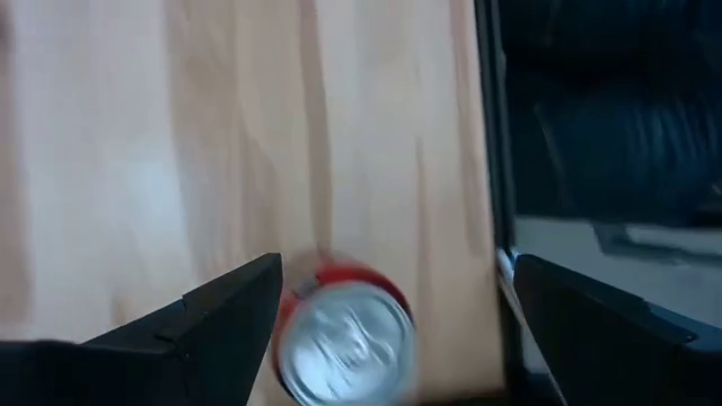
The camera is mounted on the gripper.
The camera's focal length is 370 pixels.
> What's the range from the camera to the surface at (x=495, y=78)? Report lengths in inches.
11.8 inches.
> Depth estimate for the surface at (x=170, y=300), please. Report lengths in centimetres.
24.8 centimetres.
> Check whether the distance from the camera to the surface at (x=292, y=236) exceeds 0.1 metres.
Yes.
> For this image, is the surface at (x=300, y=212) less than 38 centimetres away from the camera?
Yes.
